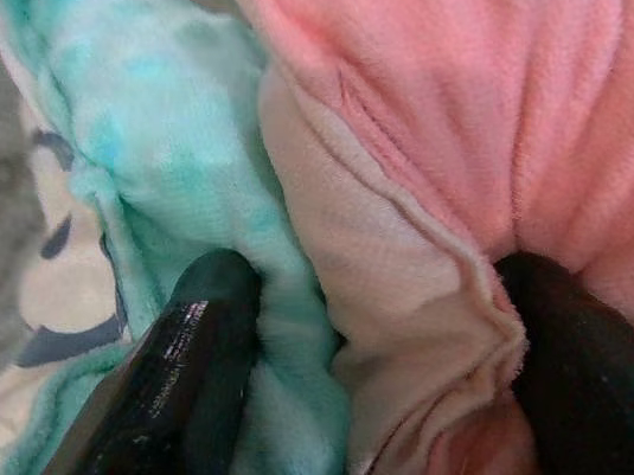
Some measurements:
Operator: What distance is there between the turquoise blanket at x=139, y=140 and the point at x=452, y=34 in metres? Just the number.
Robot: 0.069
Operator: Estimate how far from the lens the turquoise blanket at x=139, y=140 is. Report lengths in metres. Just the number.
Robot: 0.107
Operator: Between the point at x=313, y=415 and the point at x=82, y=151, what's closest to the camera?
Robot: point at x=313, y=415
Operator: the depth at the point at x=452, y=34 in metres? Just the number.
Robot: 0.071
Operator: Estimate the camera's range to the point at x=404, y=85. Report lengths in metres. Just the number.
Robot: 0.073
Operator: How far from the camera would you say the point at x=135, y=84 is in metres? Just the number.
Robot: 0.115
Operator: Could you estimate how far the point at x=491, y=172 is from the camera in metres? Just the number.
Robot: 0.081
